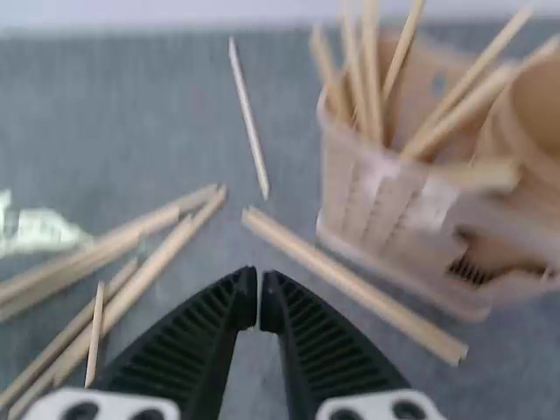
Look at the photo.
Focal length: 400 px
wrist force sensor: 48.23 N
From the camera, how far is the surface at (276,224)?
32.8cm.
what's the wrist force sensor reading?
48.23 N
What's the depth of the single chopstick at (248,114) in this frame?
37.7cm.
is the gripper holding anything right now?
no, there's nothing visible between its fingers.
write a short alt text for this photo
a black gripper above a grey surface with scattered wooden sticks and a pinkish-beige holder.
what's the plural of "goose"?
geese
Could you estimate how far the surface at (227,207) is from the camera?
34.1cm.
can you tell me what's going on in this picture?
a robot gripper points down at a grey surface where light wooden sticks lie around, with more of them standing in a beige container on the right.
